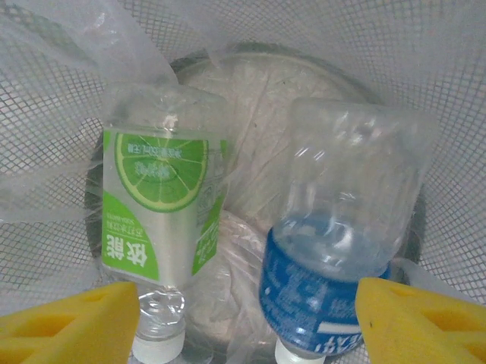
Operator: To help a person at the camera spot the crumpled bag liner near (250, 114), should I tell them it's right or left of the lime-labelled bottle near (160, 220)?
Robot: right
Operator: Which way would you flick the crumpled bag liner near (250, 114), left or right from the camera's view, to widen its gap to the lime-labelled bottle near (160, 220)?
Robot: right
